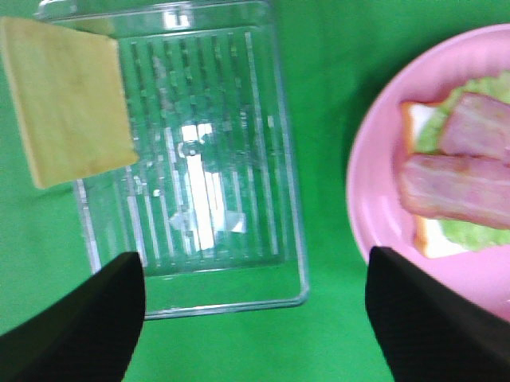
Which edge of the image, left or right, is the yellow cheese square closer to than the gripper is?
left
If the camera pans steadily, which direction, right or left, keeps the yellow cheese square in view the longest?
left
